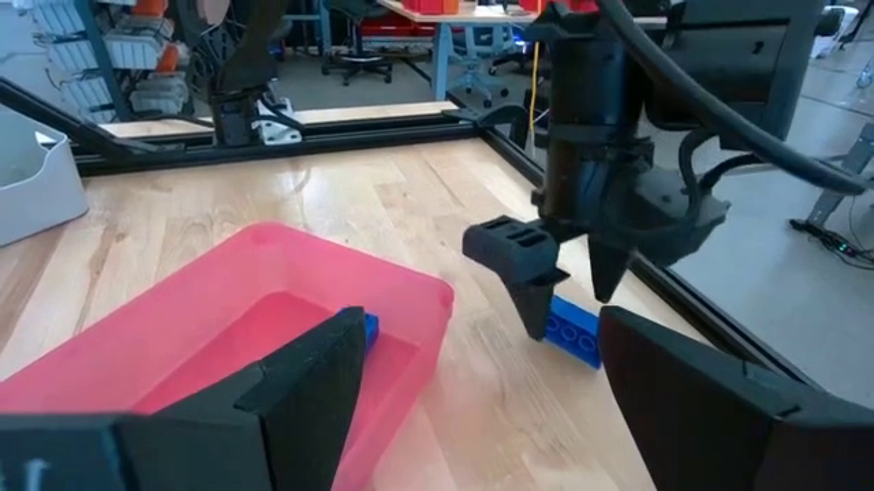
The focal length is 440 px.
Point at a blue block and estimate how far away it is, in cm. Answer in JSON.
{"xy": [571, 325], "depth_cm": 34.4}
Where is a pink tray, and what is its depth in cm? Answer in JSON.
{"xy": [277, 278], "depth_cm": 38.3}
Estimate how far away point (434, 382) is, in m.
0.324
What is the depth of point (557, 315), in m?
0.349
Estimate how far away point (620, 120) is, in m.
0.258
